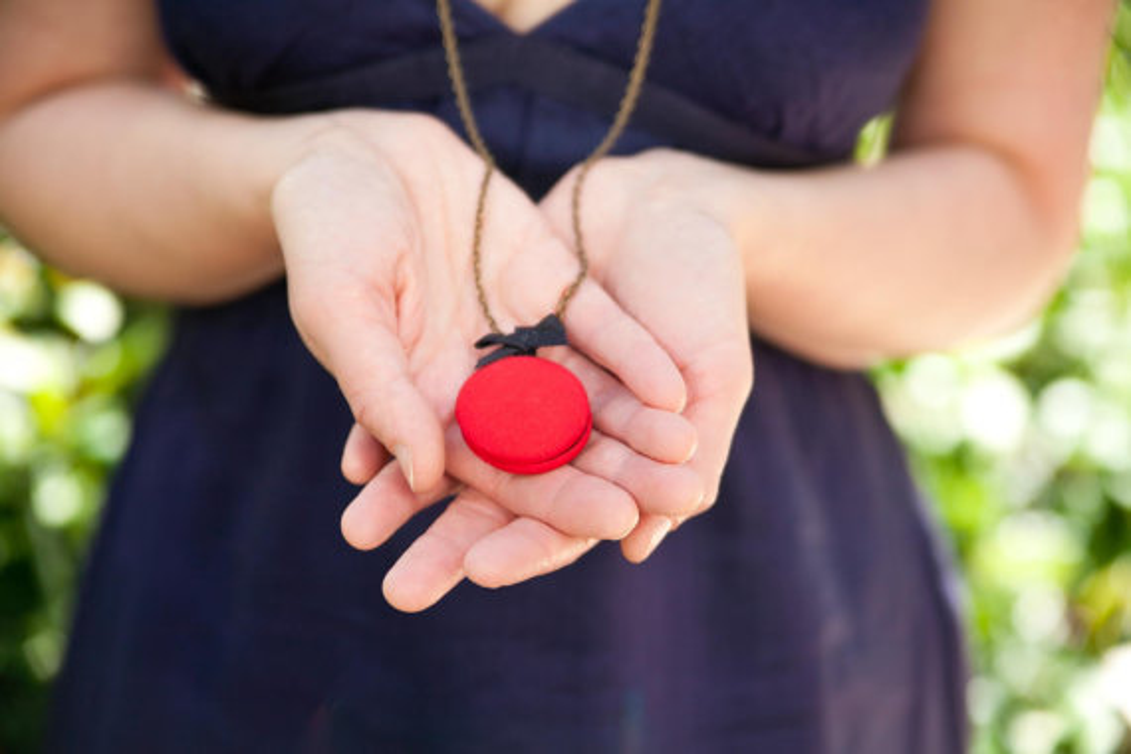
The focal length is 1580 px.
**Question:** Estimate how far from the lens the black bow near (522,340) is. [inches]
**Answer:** 18.5 in

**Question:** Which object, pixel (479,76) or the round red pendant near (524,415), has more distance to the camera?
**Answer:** pixel (479,76)

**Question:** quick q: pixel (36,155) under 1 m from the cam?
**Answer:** yes

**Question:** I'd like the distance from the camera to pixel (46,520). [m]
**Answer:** 0.689 m

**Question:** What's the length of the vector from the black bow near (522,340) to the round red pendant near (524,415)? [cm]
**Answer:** 3.8 cm

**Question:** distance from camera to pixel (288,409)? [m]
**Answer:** 0.522 m

